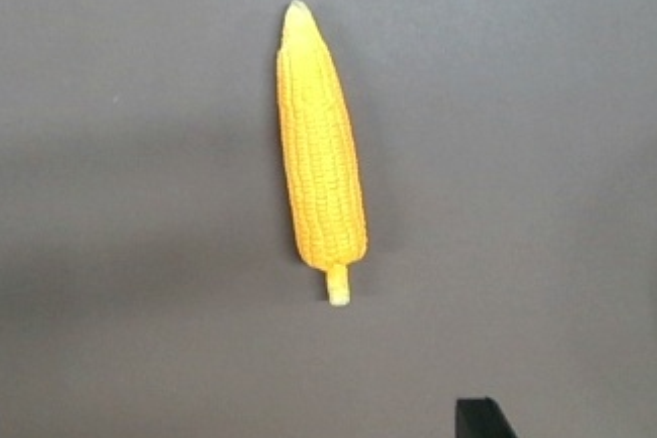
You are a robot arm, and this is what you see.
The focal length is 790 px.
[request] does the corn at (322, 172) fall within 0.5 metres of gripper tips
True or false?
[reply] True.
